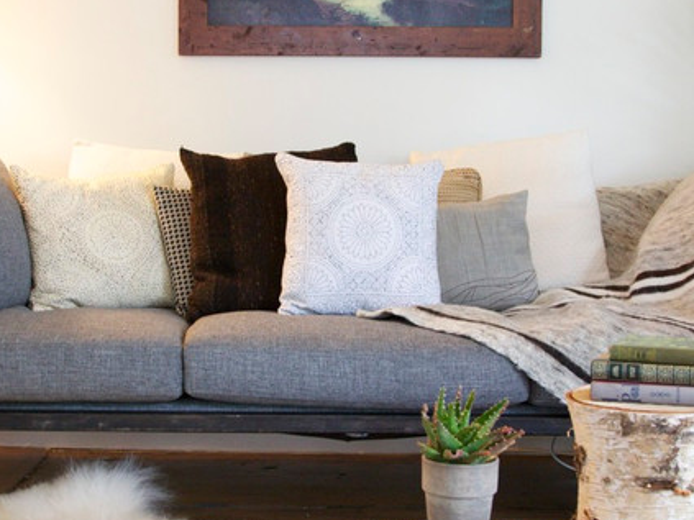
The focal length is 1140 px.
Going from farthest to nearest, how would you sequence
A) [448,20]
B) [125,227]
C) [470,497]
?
[448,20] > [125,227] > [470,497]

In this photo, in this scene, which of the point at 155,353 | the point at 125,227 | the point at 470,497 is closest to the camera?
the point at 470,497

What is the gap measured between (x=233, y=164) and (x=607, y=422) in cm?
151

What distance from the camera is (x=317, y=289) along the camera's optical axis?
9.14 feet

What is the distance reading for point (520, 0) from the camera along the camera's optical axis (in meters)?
3.51

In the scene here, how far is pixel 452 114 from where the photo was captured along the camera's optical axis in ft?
11.6

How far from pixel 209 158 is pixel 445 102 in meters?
0.88

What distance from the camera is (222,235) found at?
9.60ft

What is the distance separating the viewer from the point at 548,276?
310 cm

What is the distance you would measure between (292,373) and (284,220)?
1.96ft

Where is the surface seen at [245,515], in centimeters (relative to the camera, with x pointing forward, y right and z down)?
(272, -25, 62)

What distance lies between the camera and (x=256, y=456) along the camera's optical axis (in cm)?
343

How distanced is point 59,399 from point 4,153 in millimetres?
1292

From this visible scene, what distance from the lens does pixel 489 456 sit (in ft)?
5.53

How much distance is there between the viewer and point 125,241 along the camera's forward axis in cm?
295

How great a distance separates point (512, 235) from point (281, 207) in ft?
2.01

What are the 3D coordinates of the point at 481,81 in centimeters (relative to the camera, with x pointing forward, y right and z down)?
(353, 41, -55)

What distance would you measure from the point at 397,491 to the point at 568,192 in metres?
0.94

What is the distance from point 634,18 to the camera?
3.54m

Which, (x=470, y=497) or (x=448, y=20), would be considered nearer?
(x=470, y=497)

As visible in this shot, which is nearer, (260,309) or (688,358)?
(688,358)

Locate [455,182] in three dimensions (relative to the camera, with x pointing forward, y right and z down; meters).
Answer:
(3.17, 0.30, -0.21)

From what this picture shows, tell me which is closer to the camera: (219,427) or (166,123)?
(219,427)
